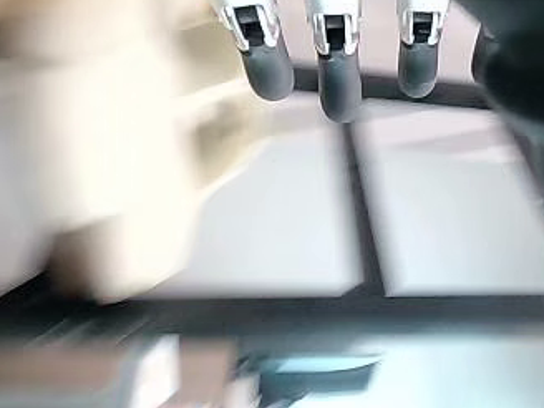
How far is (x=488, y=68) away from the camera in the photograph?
0.06m

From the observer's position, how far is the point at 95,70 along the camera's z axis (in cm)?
20.2

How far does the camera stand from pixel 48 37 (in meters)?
0.18

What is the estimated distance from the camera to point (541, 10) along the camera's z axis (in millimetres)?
46

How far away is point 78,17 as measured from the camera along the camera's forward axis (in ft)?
0.62

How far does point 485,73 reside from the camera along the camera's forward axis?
59mm
